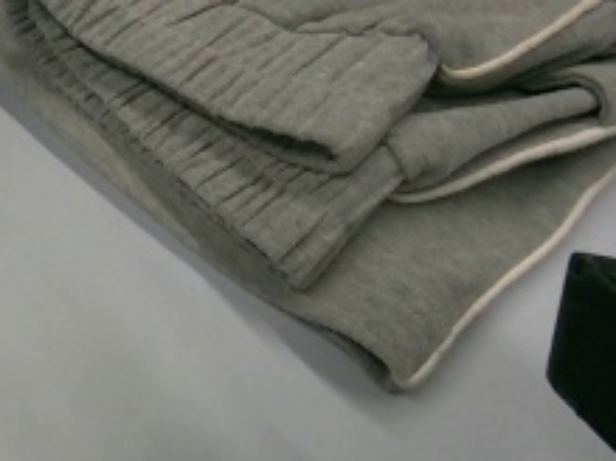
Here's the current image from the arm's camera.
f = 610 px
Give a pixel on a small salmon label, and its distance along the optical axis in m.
I don't see a small salmon label.
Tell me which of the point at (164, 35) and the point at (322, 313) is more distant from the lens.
That would be the point at (164, 35).
